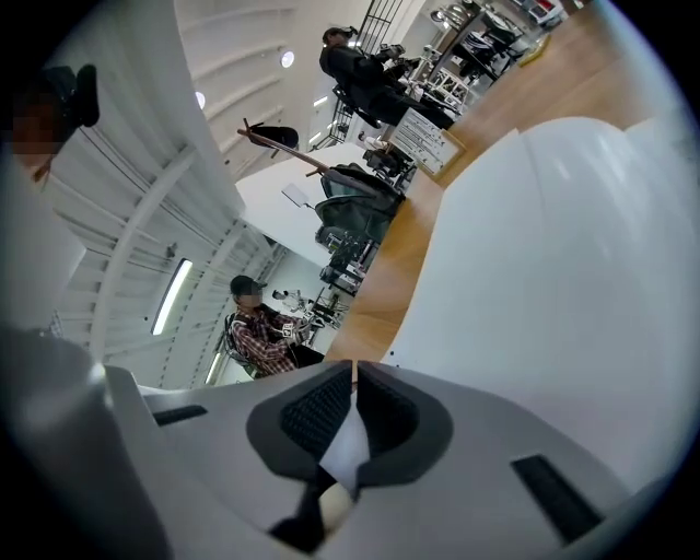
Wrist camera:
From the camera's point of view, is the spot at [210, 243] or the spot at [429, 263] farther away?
the spot at [210, 243]

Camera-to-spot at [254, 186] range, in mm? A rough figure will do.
~2917mm

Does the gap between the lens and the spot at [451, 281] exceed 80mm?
yes

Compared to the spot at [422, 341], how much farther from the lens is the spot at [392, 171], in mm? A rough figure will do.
~3041mm

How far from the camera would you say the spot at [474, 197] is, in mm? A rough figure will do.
~161mm

